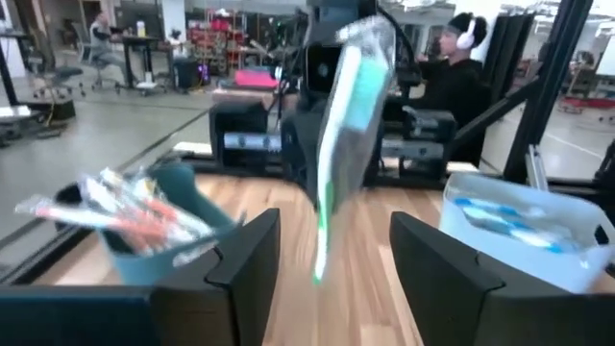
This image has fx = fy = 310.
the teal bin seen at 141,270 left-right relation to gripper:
left
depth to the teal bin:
294mm
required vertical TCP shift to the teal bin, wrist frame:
130mm down
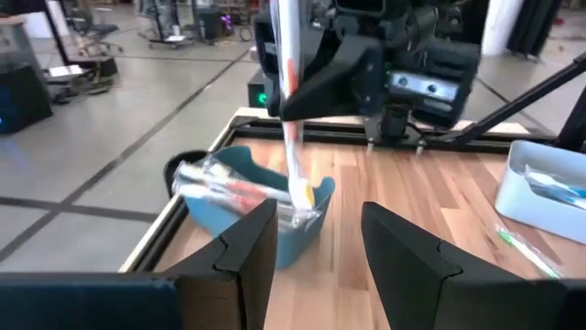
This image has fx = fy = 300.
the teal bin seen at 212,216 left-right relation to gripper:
left
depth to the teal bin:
394mm
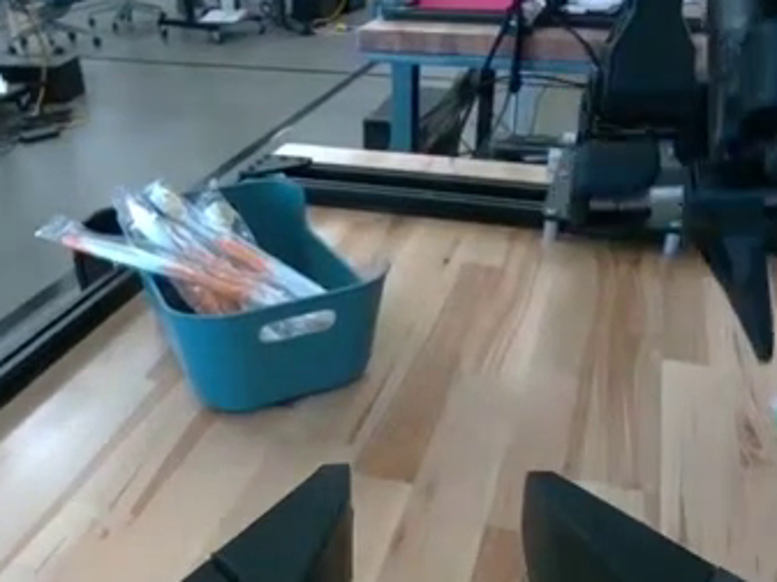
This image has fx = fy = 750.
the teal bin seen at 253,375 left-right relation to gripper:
left
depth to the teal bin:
460mm
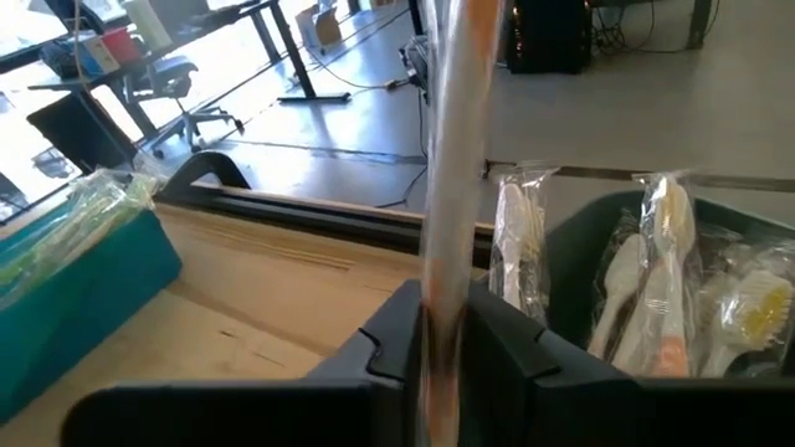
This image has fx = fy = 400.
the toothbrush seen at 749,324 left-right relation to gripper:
right
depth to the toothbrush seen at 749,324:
129mm
